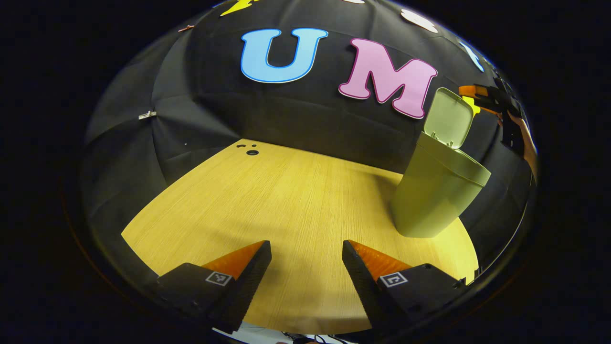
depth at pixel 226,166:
504 mm
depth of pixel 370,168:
721 mm
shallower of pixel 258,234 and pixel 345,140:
pixel 258,234
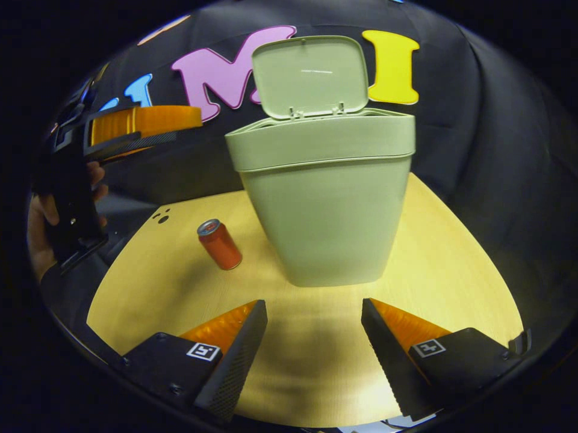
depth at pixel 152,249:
529 mm
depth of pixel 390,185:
166 mm
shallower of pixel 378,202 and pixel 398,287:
pixel 378,202
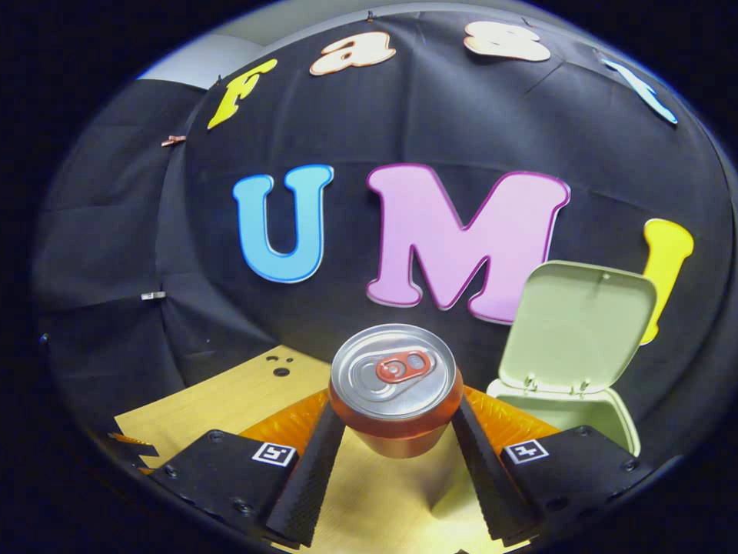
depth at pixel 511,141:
297 mm
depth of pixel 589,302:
194 mm
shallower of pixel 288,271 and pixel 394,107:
pixel 394,107
